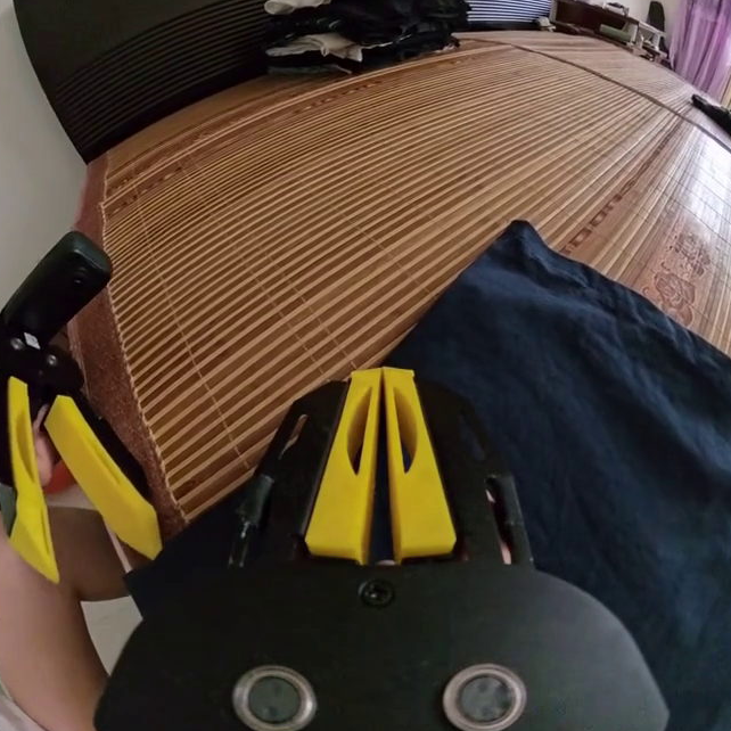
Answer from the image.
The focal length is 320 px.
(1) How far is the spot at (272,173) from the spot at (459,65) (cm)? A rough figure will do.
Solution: 55 cm
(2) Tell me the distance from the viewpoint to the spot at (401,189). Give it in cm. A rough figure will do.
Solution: 30 cm
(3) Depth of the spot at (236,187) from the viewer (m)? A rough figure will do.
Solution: 0.34 m
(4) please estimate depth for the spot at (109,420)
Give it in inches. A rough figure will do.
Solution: 9 in
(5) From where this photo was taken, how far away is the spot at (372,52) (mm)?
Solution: 487 mm
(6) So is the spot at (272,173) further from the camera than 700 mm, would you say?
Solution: no
